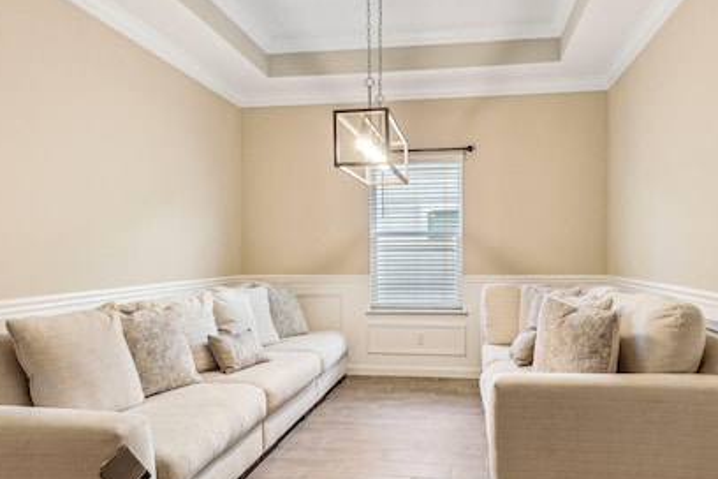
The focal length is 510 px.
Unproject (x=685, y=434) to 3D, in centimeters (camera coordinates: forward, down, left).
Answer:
(212, 84, -141)

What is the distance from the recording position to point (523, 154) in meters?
4.77

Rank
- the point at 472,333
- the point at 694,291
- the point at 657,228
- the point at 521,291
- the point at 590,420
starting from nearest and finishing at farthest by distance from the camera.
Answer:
1. the point at 590,420
2. the point at 694,291
3. the point at 657,228
4. the point at 521,291
5. the point at 472,333

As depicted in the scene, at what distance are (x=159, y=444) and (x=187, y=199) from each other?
2.57 metres

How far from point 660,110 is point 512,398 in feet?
7.54

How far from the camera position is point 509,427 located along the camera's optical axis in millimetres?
2281

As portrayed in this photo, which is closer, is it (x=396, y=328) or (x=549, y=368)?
(x=549, y=368)

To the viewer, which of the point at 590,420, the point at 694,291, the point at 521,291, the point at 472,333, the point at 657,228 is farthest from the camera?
the point at 472,333

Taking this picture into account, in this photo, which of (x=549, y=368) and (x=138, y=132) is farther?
(x=138, y=132)

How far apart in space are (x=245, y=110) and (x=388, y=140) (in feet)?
9.24

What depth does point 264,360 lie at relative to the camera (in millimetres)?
3558

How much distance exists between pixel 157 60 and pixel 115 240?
4.63 feet

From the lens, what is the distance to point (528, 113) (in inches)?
188

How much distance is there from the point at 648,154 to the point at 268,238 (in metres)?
3.47

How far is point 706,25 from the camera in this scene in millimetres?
2674

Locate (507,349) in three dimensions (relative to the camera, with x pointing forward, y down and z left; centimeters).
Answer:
(375, 82, -111)

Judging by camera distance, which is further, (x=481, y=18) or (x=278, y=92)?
(x=278, y=92)

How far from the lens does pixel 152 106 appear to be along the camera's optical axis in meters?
3.82

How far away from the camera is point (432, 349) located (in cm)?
491

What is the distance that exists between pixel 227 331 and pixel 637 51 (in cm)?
358

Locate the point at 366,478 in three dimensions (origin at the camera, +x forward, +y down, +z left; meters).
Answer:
(2.74, 1.29, -0.05)

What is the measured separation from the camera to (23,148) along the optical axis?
107 inches

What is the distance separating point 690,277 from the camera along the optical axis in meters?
2.87
